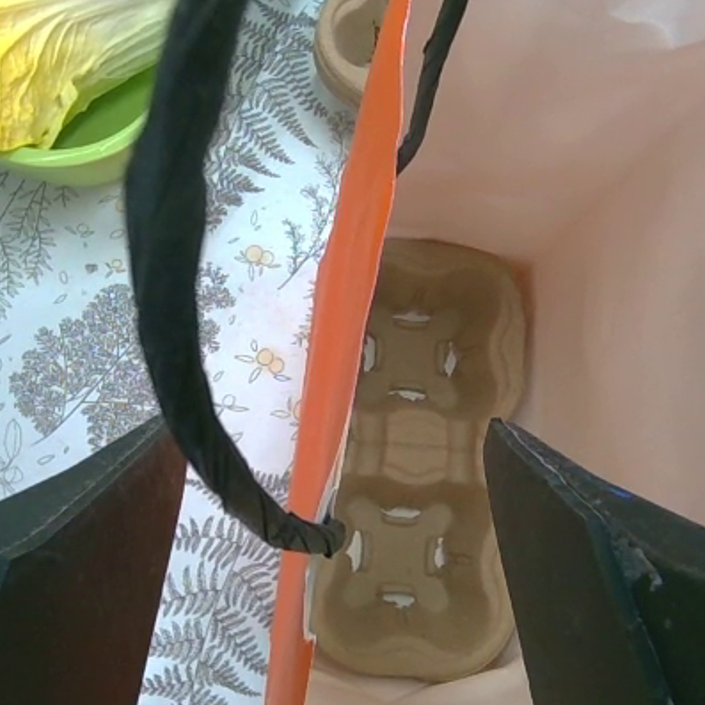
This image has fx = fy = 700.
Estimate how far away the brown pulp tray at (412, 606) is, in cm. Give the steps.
Actual size ≈ 21.5 cm
Opposite edges: (406, 675), (451, 245)
Apparent size = √((451 − 406)² + (675 − 245)²) = 432 px
Depth = focal length × actual size ÷ apparent size = 700 × 21.5 ÷ 432 = 34.8 cm
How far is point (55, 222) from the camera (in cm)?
39.2
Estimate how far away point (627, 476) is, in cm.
24.7
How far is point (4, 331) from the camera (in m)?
0.376
